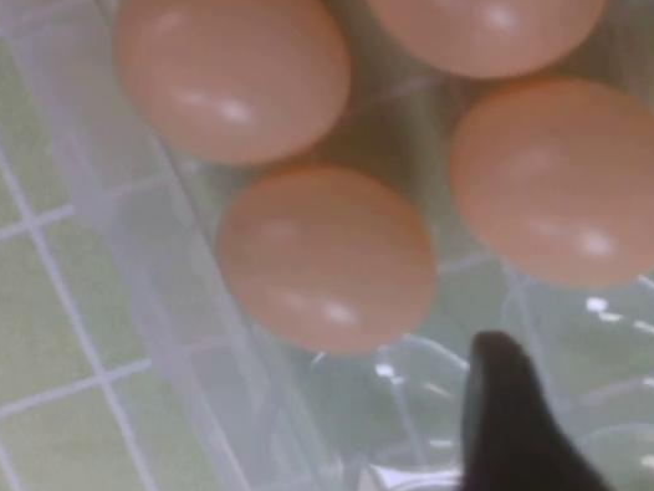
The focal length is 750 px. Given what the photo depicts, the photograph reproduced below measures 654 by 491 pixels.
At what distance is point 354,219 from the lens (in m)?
0.167

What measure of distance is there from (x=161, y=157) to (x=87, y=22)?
1.51 inches

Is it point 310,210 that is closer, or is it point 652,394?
point 310,210

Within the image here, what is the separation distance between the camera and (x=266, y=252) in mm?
168

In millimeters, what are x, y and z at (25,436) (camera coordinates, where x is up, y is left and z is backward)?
(-58, 91, -229)

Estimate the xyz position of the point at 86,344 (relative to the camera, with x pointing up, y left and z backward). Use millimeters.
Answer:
(-29, 70, -219)

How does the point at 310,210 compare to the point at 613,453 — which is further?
the point at 613,453

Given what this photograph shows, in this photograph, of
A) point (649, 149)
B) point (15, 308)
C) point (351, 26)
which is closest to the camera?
point (649, 149)

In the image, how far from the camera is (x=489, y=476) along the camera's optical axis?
74 millimetres

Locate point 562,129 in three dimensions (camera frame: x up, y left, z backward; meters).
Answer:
(0.024, -0.048, -0.156)

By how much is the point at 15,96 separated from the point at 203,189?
0.055 m

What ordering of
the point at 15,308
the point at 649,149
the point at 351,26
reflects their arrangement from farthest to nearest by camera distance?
1. the point at 15,308
2. the point at 351,26
3. the point at 649,149

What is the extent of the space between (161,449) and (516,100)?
145 mm

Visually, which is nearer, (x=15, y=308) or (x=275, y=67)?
(x=275, y=67)

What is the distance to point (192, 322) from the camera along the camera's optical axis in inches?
8.46

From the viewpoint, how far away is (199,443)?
22.5cm

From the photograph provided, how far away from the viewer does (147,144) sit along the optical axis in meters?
0.202

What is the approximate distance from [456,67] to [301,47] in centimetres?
3.4

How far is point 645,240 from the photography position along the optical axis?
0.523 feet

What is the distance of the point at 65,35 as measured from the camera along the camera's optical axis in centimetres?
19.6

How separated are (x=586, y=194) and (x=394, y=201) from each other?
0.041 meters

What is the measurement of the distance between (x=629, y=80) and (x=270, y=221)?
0.319 ft

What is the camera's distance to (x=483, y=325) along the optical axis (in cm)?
20.7
